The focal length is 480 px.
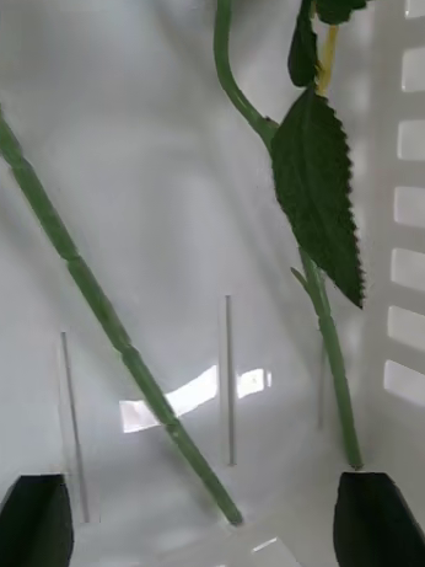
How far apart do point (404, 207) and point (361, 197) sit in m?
0.02

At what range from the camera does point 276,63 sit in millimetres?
160

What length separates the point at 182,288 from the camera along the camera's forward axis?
16.7 cm

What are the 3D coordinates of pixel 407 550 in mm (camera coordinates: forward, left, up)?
(99, -38, -52)

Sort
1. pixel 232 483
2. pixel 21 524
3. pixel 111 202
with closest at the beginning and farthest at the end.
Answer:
pixel 21 524 → pixel 111 202 → pixel 232 483

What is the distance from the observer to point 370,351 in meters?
0.22

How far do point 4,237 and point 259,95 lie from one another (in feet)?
0.31

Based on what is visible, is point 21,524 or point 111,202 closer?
point 21,524

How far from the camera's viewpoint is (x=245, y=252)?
0.17 meters

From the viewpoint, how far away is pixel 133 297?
6.31 inches

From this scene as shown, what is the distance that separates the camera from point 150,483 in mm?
185

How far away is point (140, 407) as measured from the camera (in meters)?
0.17

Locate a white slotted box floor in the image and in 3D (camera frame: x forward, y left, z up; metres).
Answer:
(148, 99), at (0.145, 0.020, 0.057)

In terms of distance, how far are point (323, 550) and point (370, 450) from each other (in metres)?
0.05

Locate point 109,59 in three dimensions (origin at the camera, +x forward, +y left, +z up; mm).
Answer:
(137, 30, 66)

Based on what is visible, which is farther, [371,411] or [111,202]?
[371,411]

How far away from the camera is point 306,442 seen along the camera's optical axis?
218mm

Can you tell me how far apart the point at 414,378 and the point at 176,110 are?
151mm
